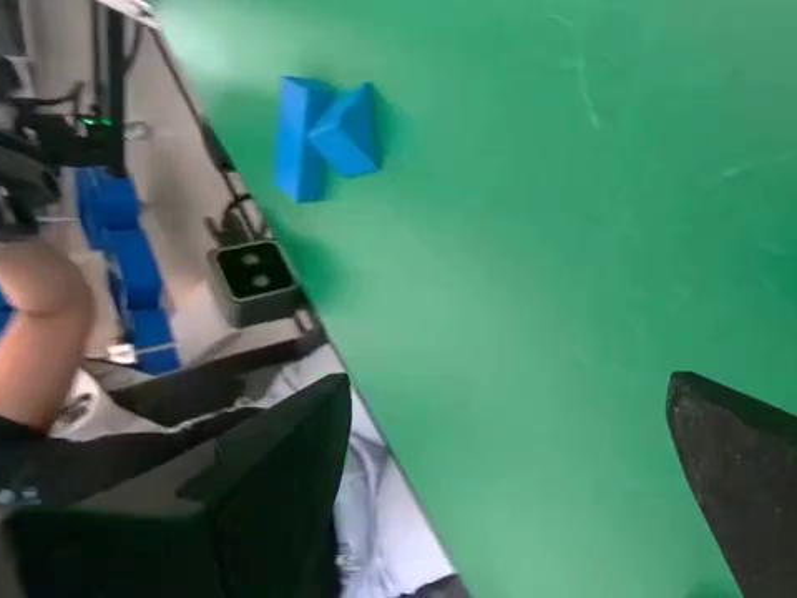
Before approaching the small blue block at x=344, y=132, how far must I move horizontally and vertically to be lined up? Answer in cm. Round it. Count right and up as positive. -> -6, 4
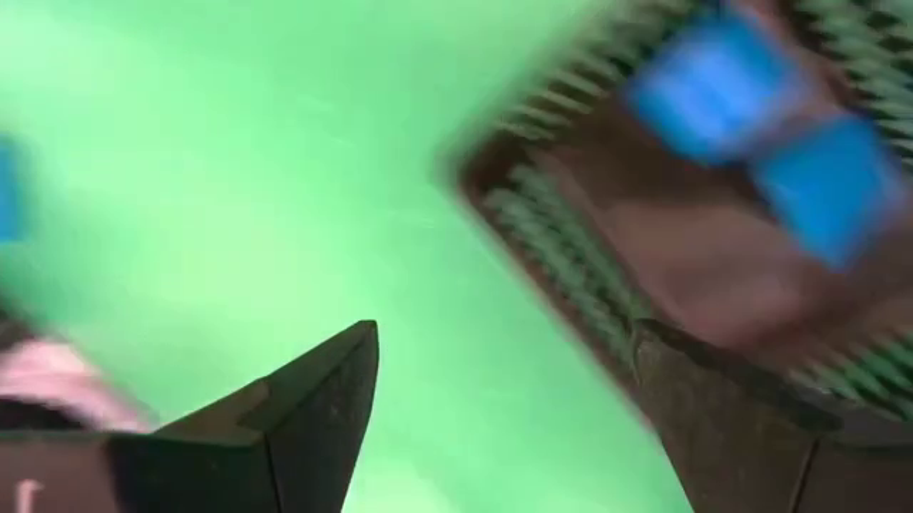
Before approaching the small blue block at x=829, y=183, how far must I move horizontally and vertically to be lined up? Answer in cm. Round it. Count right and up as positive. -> 9, 3
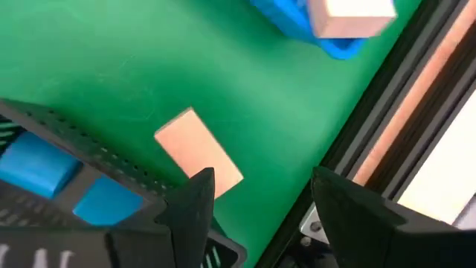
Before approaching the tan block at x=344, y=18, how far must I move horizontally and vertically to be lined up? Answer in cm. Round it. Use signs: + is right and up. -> 3, 7
